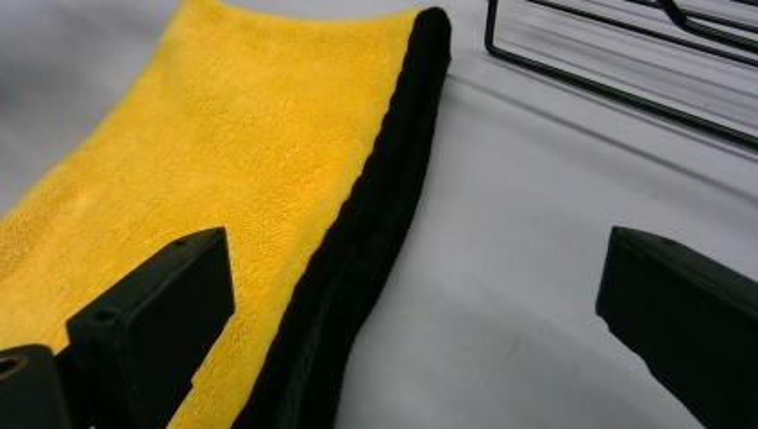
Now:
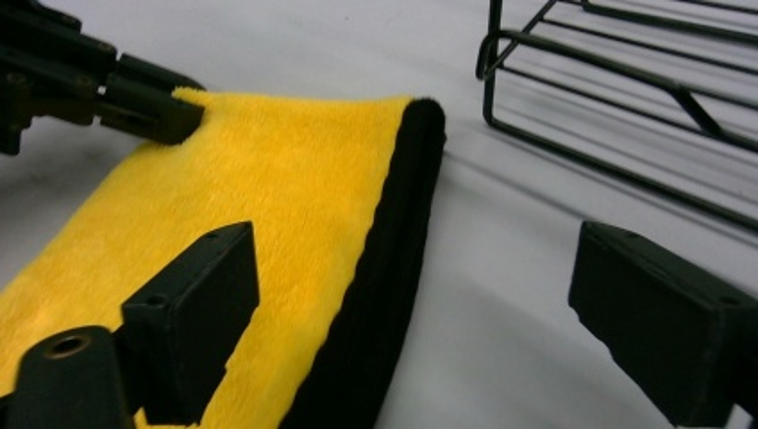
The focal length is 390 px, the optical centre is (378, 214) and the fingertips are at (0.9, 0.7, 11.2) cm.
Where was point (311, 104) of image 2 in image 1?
[328, 23]
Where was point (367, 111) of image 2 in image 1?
[381, 25]
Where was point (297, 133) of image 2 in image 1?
[315, 49]
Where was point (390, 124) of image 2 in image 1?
[402, 33]
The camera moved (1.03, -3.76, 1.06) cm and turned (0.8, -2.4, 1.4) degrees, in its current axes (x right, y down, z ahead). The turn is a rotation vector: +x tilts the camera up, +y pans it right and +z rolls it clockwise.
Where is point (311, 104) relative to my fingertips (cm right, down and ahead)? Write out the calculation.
In image 1: (328, 23)
Lens distortion: small
With the camera's turn undone = (328, 23) rotated by (-0.8, 2.4, -1.4) degrees = (340, 32)
Disparity in y = 32 − 104 = -72 px
Pixels from centre = 32 − 214 = -182 px
Depth = (focal length × move down − pixels from centre × move ahead) / disparity = (390 × (-3.76) − (-182) × 1.06) / (-72) = (-1466.4 − (-192.92)) / (-72) = -1273.48 / (-72) = 17.7 cm
Right of the camera = (x − centre x) × depth / focal length = (311 − 378) × 17.7 / 390 = -3.0 cm
Down from the camera = (y − centre y) × depth / focal length = (104 − 214) × 17.7 / 390 = -5.0 cm
Offset = (right, down, depth) − fingertips = (-3.0, -5.0, 17.7) − (0.9, 0.7, 11.2) = (-3.9, -5.7, 6.5) cm
Would the fingertips close on that exact spot? no
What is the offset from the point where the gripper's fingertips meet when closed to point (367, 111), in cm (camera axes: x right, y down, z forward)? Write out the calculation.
In image 1: (381, 25)
Lens distortion: small
With the camera's turn undone = (381, 25) rotated by (-0.8, 2.4, -1.4) degrees = (393, 31)
Disparity in y = 31 − 111 = -80 px
Pixels from centre = 31 − 214 = -183 px
Depth = (focal length × move down − pixels from centre × move ahead) / disparity = (390 × (-3.76) − (-183) × 1.06) / (-80) = (-1466.4 − (-193.98)) / (-80) = -1272.42 / (-80) = 15.9 cm
Right of the camera = (x − centre x) × depth / focal length = (367 − 378) × 15.9 / 390 = -0.4 cm
Down from the camera = (y − centre y) × depth / focal length = (111 − 214) × 15.9 / 390 = -4.2 cm
Offset = (right, down, depth) − fingertips = (-0.4, -4.2, 15.9) − (0.9, 0.7, 11.2) = (-1.3, -4.9, 4.7) cm
Would the fingertips close on that exact spot? no
